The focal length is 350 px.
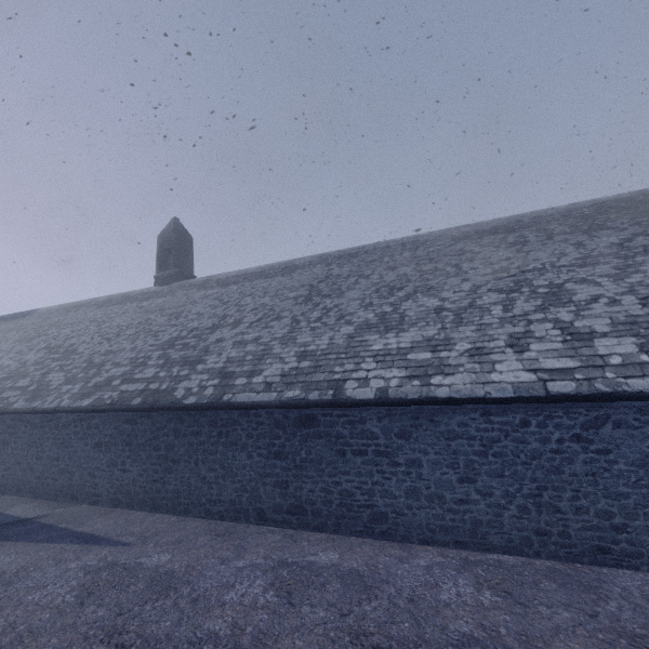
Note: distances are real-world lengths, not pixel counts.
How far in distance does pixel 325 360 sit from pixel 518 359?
14.4 feet

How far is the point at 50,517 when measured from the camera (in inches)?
366

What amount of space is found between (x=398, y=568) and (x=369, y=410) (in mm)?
2880

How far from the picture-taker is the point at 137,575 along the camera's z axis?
609cm

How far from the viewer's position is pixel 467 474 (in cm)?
667

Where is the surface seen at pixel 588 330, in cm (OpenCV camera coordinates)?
(549, 13, 723)

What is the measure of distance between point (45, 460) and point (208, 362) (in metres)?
6.45

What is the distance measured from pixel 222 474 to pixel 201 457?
2.52 ft

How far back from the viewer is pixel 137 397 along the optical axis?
1017cm

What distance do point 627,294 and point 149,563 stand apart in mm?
11461

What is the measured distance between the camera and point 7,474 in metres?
11.8

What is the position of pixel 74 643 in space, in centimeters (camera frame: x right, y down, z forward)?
(-333, 424, 448)

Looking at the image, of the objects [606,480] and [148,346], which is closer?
[606,480]

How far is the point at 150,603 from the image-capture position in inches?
208

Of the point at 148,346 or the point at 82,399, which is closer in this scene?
the point at 82,399

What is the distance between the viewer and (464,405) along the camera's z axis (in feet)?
22.7

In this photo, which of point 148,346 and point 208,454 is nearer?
point 208,454

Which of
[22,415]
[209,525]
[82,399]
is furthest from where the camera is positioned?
[22,415]

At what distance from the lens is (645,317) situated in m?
7.08

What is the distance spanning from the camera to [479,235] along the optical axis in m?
12.7

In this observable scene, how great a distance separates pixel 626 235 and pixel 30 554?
16479 millimetres

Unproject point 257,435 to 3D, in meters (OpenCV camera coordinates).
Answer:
(-1.64, 2.74, 8.46)

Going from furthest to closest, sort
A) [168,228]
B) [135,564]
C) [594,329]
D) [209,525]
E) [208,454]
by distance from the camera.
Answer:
[168,228]
[208,454]
[209,525]
[594,329]
[135,564]
